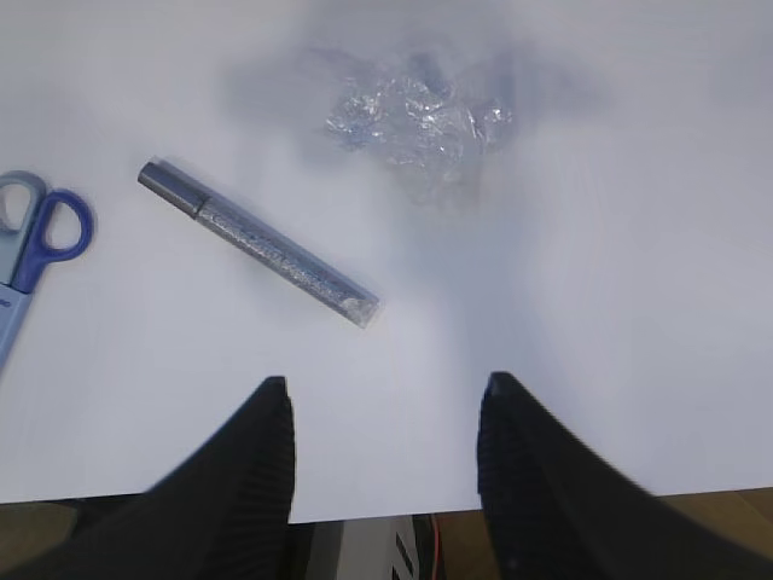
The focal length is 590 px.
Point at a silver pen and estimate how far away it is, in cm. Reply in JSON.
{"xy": [221, 216], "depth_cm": 28.7}
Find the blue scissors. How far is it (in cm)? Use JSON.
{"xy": [25, 250], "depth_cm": 29.7}
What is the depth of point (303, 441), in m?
0.32
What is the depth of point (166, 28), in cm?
28.3
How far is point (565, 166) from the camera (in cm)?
29.0
